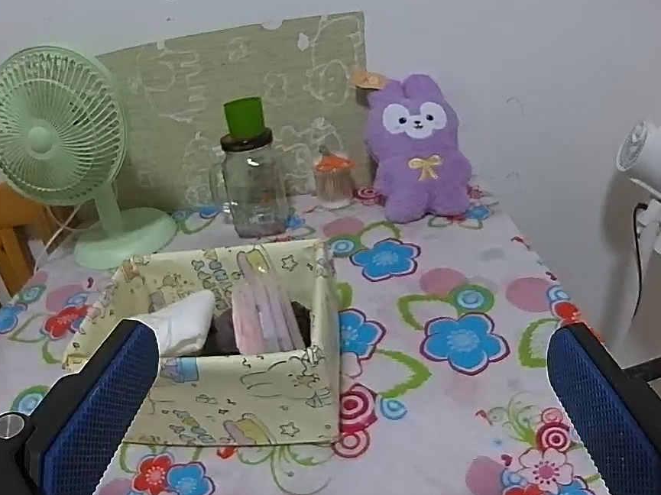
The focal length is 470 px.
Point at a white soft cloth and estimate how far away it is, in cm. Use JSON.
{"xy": [183, 324], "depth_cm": 32.0}
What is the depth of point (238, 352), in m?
0.35
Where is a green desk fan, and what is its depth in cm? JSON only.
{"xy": [51, 107], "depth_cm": 47.0}
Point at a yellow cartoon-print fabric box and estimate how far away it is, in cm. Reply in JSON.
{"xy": [260, 400], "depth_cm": 29.1}
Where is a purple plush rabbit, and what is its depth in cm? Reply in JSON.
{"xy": [413, 124], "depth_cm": 64.6}
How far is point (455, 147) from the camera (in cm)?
65.3
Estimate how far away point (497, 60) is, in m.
0.72
